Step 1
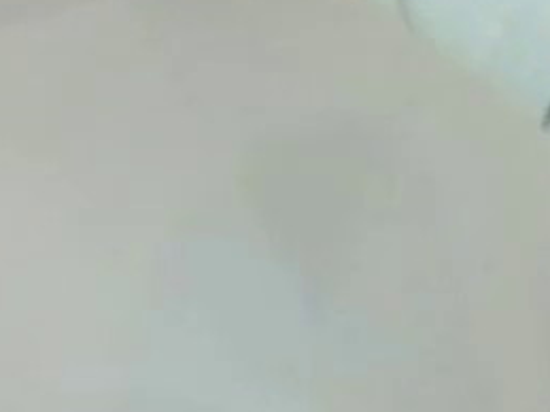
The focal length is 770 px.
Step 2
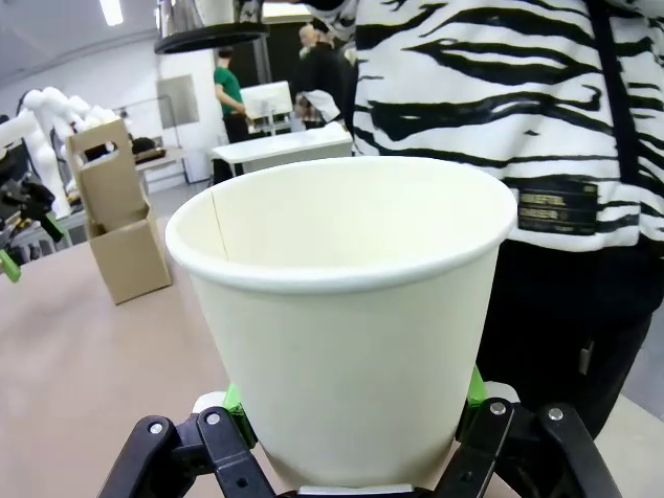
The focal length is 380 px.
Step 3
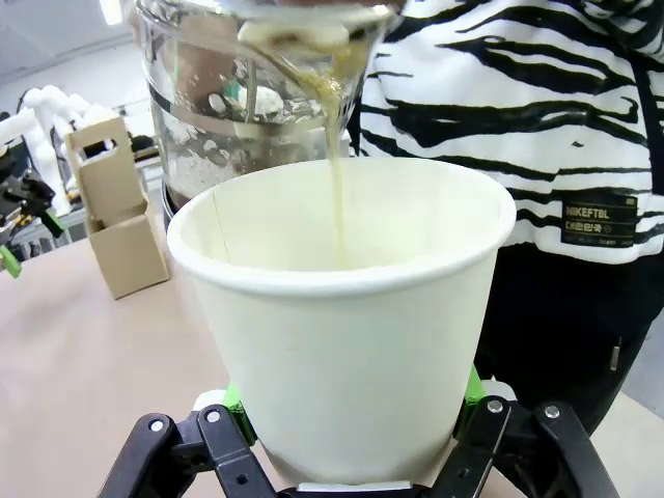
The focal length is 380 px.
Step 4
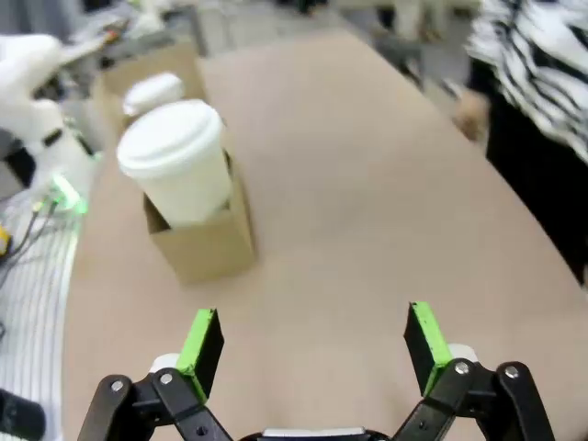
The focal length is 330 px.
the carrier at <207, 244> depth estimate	31 centimeters.
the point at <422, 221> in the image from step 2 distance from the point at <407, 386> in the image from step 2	6 centimeters.
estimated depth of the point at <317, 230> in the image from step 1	40 centimeters.
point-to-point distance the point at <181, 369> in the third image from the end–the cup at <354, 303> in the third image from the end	30 centimeters.
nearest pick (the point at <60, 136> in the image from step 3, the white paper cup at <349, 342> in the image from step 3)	The white paper cup at <349, 342> in the image from step 3.
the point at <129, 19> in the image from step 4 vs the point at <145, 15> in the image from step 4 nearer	The point at <145, 15> in the image from step 4.
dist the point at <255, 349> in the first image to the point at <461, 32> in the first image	130 centimeters.
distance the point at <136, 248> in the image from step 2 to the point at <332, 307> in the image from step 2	44 centimeters.
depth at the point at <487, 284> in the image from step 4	30 centimeters.
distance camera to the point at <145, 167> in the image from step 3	171 centimeters.
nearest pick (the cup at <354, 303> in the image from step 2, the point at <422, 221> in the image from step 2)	The cup at <354, 303> in the image from step 2.
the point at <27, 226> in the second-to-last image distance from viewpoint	164 centimeters.
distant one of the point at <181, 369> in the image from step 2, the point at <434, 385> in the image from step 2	The point at <181, 369> in the image from step 2.
